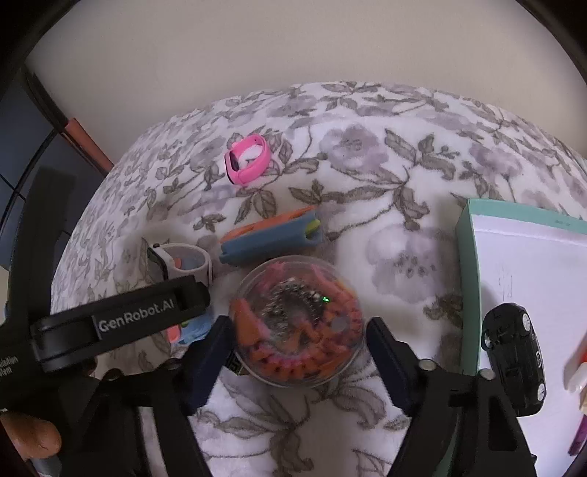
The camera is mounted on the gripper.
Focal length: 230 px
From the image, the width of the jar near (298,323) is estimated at 6.4 centimeters.
